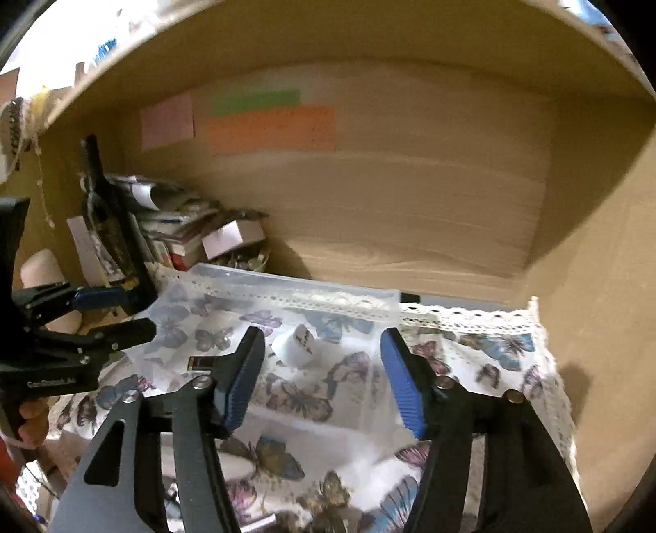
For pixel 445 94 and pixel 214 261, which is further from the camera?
pixel 214 261

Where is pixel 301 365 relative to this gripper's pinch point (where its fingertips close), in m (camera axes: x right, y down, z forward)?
(-0.023, 0.064, 0.131)

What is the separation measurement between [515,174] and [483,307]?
19.7cm

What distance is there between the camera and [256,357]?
0.097 m

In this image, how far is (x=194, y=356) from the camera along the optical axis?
0.887ft

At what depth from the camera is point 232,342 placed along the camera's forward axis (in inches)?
11.56

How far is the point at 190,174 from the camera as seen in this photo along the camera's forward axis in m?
0.385

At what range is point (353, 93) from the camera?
263 millimetres

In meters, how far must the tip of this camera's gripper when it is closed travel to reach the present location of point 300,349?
0.127

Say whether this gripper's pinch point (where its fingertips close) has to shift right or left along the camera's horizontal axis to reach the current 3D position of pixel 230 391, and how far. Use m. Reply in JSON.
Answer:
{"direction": "left", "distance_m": 0.030}

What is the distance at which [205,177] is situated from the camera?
1.254ft

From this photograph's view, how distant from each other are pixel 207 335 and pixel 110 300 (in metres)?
0.150

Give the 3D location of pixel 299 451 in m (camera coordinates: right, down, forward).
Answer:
(-0.019, 0.159, 0.183)

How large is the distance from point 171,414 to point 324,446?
7.03 inches

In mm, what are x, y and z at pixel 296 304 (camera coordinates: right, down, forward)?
(-35, 45, 351)

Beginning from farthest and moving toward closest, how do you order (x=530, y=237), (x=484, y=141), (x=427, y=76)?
(x=530, y=237), (x=484, y=141), (x=427, y=76)

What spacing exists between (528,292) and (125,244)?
0.609 m

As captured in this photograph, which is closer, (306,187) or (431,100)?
(431,100)

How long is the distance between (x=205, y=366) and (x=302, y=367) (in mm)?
109

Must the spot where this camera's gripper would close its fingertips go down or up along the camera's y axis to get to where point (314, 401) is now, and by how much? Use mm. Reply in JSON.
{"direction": "down", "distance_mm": 92}

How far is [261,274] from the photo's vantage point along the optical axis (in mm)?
292

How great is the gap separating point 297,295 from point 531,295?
0.356 meters

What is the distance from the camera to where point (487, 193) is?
0.926 ft

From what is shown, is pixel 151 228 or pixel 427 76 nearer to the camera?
pixel 427 76

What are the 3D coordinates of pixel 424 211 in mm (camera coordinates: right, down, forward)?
(143, -84, 326)

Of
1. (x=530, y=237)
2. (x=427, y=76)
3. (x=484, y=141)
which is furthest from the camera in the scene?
(x=530, y=237)

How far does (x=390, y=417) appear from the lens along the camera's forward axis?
0.687ft
